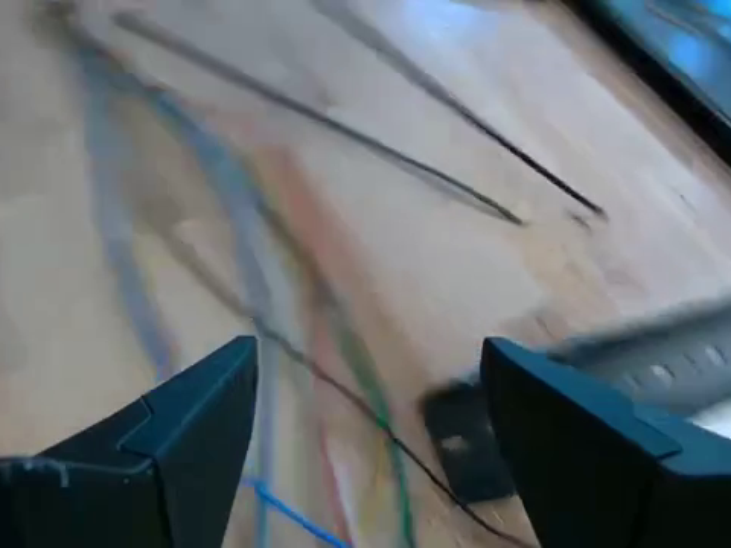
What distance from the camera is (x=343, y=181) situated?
29.9 cm

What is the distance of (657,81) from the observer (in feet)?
1.555

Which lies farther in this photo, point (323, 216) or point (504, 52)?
point (504, 52)

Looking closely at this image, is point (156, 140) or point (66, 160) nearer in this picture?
point (66, 160)

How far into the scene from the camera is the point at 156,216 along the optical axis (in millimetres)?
247

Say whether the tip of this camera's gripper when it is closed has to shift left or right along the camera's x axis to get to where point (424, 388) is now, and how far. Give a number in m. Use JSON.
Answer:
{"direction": "right", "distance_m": 0.026}

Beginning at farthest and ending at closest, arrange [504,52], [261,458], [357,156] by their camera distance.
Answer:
[504,52]
[357,156]
[261,458]

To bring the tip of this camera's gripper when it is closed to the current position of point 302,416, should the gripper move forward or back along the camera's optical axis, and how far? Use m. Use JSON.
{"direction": "forward", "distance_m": 0.112}

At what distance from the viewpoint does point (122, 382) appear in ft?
0.667

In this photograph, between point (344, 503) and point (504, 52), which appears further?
point (504, 52)

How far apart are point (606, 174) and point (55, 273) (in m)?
0.376

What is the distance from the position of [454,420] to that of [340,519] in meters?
0.072

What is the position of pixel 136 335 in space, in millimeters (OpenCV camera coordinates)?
(-104, 28, 215)

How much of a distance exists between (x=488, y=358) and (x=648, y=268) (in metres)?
0.295

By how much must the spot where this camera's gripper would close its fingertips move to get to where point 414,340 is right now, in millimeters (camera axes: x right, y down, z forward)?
(23, 16, 151)

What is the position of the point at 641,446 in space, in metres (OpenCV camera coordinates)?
(0.034, 0.021, 0.063)

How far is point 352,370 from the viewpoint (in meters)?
0.240

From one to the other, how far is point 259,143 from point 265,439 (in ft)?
0.566

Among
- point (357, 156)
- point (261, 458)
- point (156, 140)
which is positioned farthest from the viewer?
point (357, 156)

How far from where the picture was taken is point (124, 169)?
10.00 inches

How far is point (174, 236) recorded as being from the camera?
9.64 inches

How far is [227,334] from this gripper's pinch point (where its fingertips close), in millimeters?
138

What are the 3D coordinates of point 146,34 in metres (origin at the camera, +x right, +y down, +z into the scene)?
(-0.142, -0.156, 0.308)

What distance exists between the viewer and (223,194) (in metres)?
0.267

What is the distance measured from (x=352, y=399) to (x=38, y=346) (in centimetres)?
14.1

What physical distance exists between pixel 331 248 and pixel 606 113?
0.299 metres

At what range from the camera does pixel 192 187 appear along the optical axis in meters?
0.263
